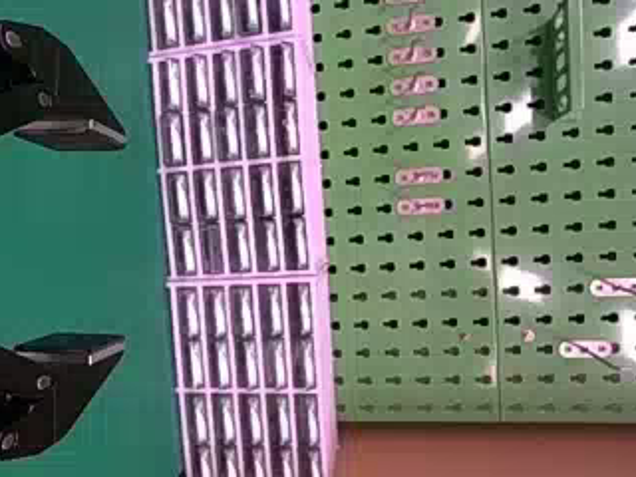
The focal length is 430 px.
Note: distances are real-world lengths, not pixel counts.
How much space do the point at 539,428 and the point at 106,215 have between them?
0.794 meters

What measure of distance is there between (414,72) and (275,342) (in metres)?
0.488

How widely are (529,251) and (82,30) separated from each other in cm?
70.5

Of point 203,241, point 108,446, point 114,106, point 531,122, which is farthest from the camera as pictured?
point 531,122

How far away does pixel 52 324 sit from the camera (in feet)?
1.402

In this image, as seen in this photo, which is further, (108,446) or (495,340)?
(495,340)

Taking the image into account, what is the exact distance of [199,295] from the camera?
62.0 cm

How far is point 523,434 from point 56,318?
2.492 ft

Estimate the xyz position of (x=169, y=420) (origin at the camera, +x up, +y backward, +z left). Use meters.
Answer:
(-0.265, -0.614, 0.216)

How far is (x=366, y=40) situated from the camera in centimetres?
72.1

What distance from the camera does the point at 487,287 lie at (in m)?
0.715

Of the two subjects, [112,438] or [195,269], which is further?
[195,269]

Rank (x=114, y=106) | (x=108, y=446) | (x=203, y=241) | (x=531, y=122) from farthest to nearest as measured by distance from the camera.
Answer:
1. (x=531, y=122)
2. (x=203, y=241)
3. (x=114, y=106)
4. (x=108, y=446)

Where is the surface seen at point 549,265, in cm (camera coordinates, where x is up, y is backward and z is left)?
(-4.4, -70.0, -37.4)

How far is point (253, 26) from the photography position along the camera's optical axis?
58.7 centimetres

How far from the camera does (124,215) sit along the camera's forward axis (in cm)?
54.9

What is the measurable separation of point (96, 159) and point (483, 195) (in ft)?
1.883

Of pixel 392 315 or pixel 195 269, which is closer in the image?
pixel 195 269

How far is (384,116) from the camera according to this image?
0.729m

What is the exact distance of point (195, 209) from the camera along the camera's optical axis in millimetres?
619

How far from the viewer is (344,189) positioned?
741 mm

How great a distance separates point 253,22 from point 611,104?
1.831 ft

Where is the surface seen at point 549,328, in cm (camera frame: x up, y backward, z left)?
(-14.8, -70.6, -37.9)
